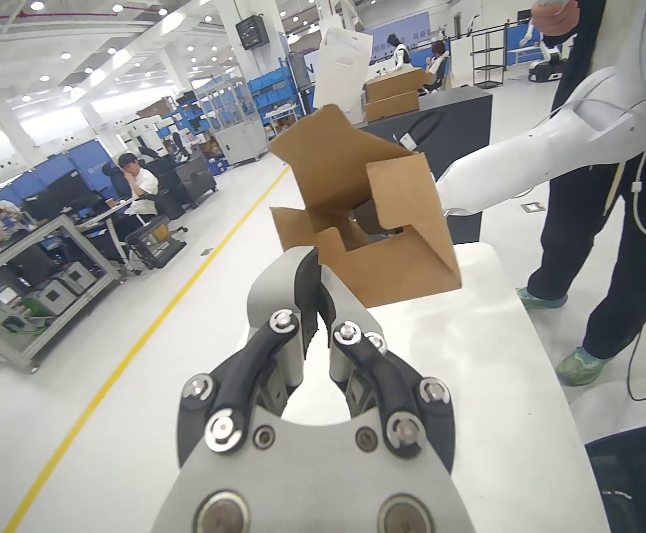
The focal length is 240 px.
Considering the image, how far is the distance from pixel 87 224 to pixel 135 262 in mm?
587

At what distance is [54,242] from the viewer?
2452 millimetres

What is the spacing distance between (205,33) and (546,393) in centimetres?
815.8

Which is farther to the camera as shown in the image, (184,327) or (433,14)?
(433,14)

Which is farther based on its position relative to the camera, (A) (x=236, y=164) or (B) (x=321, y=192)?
(A) (x=236, y=164)

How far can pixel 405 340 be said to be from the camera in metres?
0.457

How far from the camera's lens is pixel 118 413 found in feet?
4.317

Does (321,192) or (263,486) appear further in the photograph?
(321,192)

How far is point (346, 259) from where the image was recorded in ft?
0.529

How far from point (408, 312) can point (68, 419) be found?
2.137m

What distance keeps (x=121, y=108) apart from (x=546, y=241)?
309.99 inches

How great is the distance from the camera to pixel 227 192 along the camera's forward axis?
4284 millimetres

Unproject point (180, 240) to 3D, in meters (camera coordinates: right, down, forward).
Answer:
(-1.771, -0.392, 3.131)

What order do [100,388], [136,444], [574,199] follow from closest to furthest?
[574,199] → [136,444] → [100,388]

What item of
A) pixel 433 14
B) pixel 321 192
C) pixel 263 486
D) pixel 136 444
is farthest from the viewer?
pixel 433 14

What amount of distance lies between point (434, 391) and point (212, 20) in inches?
318.05

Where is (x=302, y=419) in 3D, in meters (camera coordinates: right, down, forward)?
(-0.022, 0.256, 0.408)

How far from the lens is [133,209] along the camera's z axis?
2.707 m

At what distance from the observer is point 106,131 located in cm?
473.3

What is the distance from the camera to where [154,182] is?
2.734 meters

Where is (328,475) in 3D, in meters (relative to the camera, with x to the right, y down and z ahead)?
(0.003, 0.045, 0.051)

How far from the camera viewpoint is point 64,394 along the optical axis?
1560 millimetres

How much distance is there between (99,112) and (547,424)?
7.929 metres
